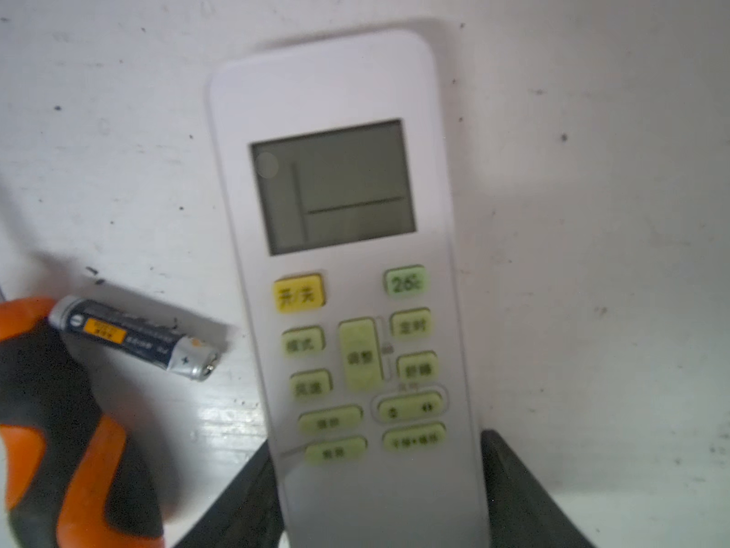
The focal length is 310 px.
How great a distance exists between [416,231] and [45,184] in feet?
0.332

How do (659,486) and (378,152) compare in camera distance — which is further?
(659,486)

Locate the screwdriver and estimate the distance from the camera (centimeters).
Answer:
[45,403], 8.5 centimeters

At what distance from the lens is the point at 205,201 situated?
89mm

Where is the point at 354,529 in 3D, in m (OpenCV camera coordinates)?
(-0.002, 0.063, 0.083)

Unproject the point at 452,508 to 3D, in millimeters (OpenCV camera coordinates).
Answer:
(23, 58, 80)

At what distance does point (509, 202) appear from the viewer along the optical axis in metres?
0.086

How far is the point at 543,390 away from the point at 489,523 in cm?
3.9

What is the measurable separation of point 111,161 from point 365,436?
0.316 feet

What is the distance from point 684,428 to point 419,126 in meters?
0.123

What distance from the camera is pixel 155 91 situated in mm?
85

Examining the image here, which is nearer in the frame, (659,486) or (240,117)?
(240,117)

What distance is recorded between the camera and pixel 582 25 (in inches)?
3.11

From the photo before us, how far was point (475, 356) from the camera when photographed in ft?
0.307

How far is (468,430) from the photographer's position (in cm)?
7.8

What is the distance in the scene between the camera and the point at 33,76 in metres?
0.086

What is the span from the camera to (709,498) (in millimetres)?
96

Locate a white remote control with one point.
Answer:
(343, 199)
